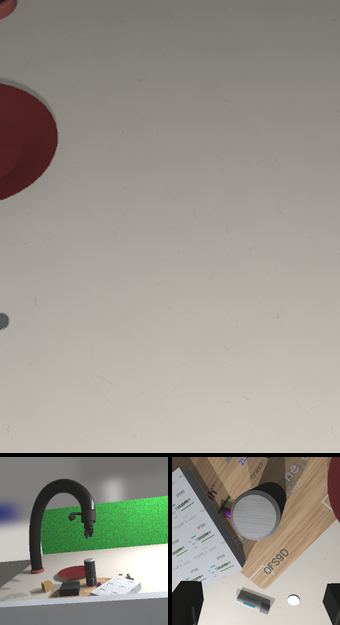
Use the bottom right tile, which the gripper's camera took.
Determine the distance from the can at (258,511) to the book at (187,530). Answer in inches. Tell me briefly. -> That's roughly 7.1 inches.
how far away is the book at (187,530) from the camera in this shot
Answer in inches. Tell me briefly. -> It's roughly 13.3 inches from the lens.
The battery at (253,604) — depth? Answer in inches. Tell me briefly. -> The battery at (253,604) sits about 15.3 inches away.
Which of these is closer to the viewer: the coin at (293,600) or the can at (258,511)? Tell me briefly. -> The can is nearer the lens.
